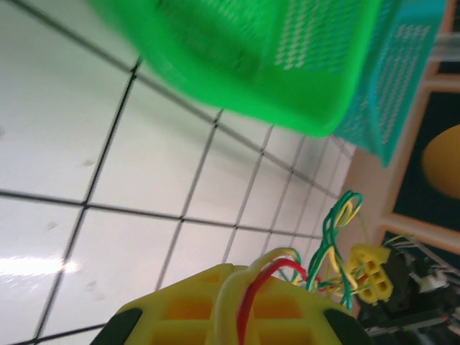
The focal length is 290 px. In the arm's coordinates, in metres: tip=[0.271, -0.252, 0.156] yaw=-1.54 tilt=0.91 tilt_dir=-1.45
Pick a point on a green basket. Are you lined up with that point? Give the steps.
Green basket: at (280, 62)
Spot straight below the gripper: (50, 174)
Error right in the image ≈ 0.229 m
Error up in the image ≈ 0.063 m
Image right, in the arm's axes = (cos(yaw), sin(yaw)) = (cos(-1.54), sin(-1.54)) = (0.031, -1.000)
Image up, in the arm's axes = (-sin(yaw), cos(yaw)) = (1.000, 0.031)
Move = error right * image right + error up * image up = 0.229 * (0.031, -1.000) + 0.063 * (1.000, 0.031) = (0.070, -0.227) m
Target = tip + move = (0.271, -0.252) + (0.070, -0.227) = (0.341, -0.479) m
Length of the move = sqrt(0.070^2 + (-0.227)^2) = 0.238 m
Lined up (within 0.02 m)? 0.238 >= 0.02, so no
